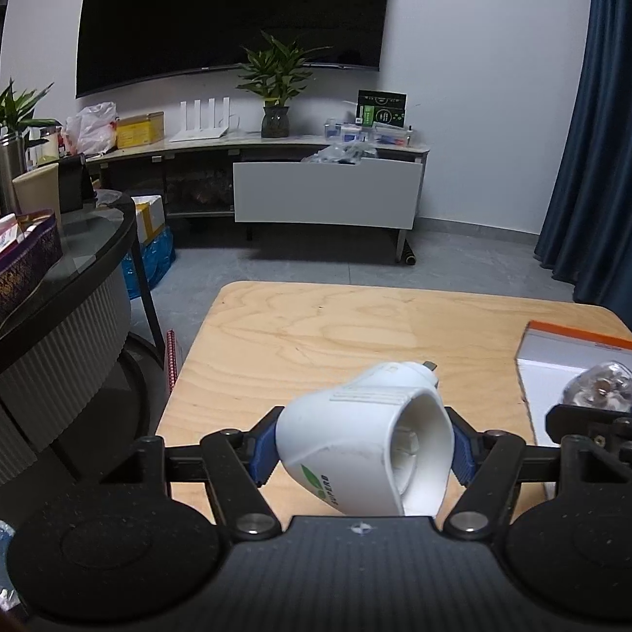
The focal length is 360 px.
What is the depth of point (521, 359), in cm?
34.8
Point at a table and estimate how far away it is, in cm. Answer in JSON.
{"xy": [317, 331], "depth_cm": 36.0}
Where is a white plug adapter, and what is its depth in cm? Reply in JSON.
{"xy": [366, 445], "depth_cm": 9.4}
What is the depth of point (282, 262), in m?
1.249
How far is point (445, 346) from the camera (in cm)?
36.0
